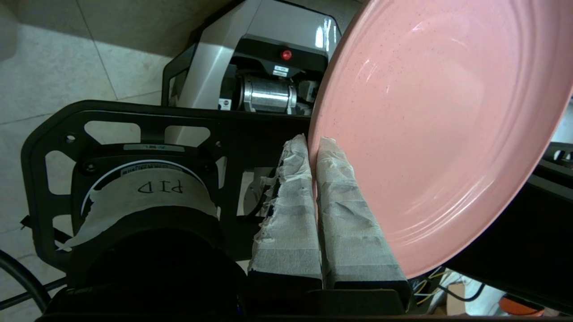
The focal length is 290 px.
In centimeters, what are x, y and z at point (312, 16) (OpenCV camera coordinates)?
(7.0, -39.6, 76.4)

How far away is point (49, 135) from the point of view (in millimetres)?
186

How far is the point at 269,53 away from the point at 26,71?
0.66 m

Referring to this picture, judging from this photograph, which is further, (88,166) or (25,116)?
(25,116)

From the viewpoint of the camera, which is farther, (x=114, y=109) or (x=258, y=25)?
(x=258, y=25)

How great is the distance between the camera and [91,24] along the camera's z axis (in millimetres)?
788

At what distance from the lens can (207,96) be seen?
75.3 centimetres

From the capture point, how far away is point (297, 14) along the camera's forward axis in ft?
2.44

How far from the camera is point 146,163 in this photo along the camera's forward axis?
7.84 inches

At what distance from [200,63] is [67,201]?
0.58 meters

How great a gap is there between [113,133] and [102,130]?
32mm

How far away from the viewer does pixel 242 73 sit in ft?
2.71

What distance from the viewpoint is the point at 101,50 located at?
0.82 m

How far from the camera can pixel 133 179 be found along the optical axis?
18.3cm

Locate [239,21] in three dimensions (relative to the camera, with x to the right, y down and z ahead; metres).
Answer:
(-0.111, -0.348, 0.693)

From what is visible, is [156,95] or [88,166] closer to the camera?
[88,166]

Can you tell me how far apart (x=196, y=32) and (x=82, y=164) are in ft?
2.11

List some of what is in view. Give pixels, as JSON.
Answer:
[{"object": "pink dish", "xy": [439, 124]}]
